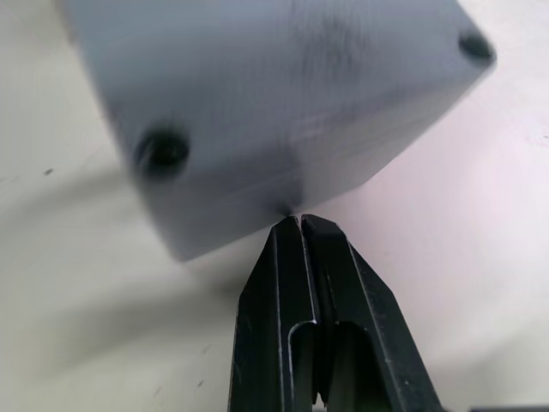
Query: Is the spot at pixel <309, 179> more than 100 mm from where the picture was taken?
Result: Nope
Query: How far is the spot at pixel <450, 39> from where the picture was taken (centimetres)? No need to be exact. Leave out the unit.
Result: 6
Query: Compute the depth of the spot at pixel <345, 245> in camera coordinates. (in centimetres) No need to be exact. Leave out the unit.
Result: 7
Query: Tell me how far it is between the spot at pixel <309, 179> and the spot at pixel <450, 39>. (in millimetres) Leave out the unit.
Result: 38
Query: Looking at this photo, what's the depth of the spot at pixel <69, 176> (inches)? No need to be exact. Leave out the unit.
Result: 4
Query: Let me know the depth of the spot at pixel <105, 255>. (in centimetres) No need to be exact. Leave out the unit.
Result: 9
